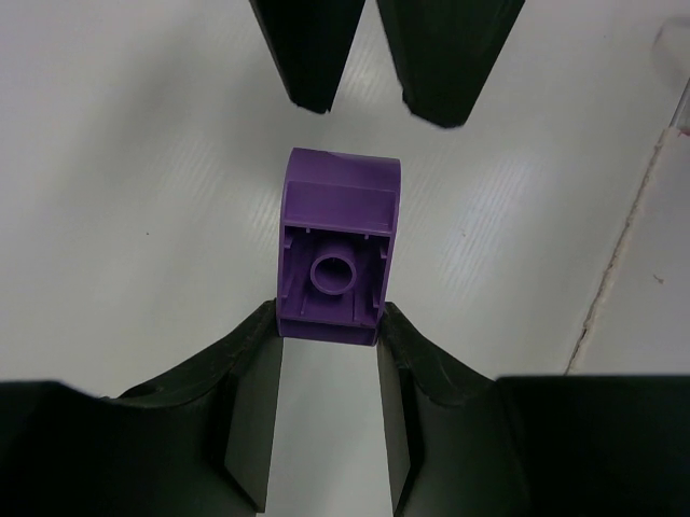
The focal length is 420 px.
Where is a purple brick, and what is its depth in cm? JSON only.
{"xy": [341, 198], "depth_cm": 11.3}
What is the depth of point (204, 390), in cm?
7.4
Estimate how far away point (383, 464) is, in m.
0.310
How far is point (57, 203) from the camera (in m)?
0.282
